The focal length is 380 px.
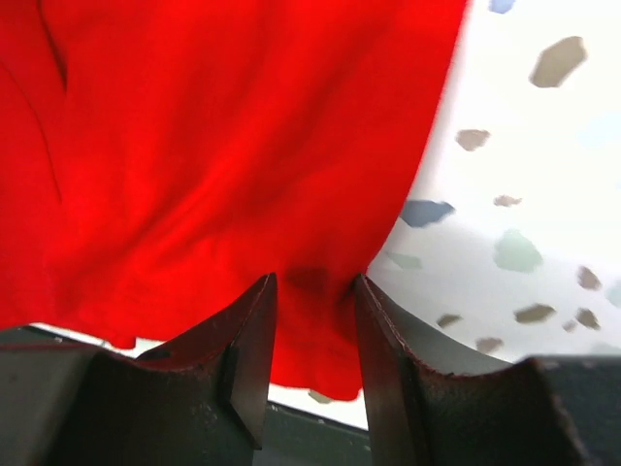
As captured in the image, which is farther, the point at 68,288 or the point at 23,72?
the point at 68,288

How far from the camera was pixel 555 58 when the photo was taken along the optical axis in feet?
0.366

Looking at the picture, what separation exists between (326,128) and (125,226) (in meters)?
0.095

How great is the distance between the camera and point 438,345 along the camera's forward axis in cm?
8.0

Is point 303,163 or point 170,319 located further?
point 170,319

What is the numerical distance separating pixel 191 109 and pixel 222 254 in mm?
59

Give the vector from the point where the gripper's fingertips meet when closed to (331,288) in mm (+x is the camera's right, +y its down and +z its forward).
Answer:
(7, 3, 9)

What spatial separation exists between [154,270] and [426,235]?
118 millimetres

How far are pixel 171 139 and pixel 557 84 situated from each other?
0.431ft

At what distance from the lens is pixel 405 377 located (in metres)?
0.064

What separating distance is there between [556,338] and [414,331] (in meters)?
0.097

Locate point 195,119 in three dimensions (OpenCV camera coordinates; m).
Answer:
(-0.045, -0.044, 0.140)

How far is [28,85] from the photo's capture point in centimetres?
14.7

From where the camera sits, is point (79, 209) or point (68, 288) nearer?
point (79, 209)

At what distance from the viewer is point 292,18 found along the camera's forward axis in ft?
0.389

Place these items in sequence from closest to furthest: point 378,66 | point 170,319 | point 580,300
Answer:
point 378,66
point 580,300
point 170,319

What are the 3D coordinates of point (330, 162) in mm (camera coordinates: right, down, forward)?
(4, -28, 138)

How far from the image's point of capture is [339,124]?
0.132 meters

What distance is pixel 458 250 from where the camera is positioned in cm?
14.4

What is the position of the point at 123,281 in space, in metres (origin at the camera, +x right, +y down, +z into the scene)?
(-0.091, 0.020, 0.178)

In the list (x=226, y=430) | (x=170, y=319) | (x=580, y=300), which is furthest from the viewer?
(x=170, y=319)

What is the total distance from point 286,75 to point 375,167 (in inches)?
1.68

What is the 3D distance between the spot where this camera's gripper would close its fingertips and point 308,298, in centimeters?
1.5

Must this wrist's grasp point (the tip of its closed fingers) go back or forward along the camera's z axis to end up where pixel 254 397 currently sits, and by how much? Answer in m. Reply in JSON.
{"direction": "back", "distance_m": 0.051}

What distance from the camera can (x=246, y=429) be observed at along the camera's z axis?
8.8cm

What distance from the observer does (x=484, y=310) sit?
0.501ft

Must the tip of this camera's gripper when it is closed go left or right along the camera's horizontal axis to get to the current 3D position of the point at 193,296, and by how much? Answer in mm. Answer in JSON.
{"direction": "left", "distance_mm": 56}
